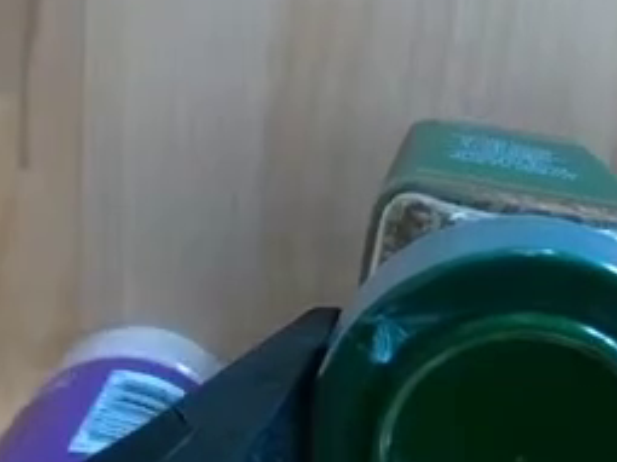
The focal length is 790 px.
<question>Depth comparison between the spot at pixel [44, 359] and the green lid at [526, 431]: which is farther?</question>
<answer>the spot at pixel [44, 359]</answer>
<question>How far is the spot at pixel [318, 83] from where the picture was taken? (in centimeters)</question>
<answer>18.1 centimeters</answer>
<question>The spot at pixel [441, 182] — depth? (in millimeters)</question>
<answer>103 millimeters</answer>
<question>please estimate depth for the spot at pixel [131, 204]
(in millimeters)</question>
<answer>188 millimeters</answer>
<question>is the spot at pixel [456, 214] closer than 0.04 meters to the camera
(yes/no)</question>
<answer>no</answer>
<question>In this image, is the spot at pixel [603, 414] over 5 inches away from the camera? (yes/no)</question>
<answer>no</answer>
